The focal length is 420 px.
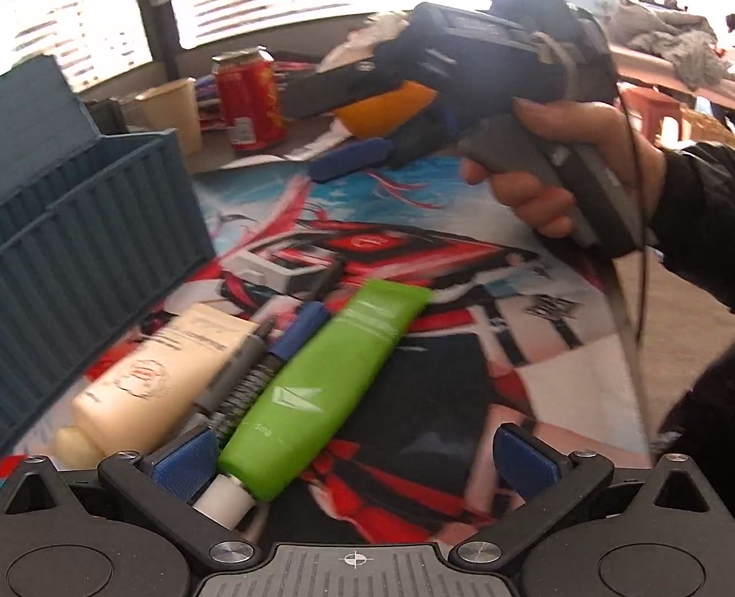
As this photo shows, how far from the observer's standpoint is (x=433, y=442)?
0.523ft

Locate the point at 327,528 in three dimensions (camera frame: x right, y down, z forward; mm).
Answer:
(-14, 83, 136)

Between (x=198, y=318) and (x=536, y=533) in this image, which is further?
(x=198, y=318)

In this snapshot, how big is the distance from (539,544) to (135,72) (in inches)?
32.05

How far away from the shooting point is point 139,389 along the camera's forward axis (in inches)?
6.03

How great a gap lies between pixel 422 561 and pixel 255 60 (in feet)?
1.505

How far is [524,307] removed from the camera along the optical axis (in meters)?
0.213

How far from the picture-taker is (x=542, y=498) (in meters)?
0.073

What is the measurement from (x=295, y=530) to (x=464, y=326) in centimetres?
12.5

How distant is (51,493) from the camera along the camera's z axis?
0.213 ft

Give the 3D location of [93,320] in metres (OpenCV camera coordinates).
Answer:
(-0.158, 0.011, 0.207)

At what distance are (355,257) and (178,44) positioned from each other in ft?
2.222

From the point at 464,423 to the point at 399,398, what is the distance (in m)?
0.030

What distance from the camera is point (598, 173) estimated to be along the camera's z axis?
0.694ft

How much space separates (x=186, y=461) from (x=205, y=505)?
0.026 meters

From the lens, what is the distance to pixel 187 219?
0.251 metres

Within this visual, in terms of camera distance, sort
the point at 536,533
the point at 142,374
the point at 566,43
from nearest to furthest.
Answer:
the point at 536,533, the point at 142,374, the point at 566,43

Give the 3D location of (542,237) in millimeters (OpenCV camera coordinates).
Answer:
(116, -42, 262)

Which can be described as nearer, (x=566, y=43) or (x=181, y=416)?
(x=181, y=416)

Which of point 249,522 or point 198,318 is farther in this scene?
point 198,318

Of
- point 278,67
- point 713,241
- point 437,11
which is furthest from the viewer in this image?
point 278,67

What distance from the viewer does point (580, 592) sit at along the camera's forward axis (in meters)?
0.045

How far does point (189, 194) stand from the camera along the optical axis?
246mm
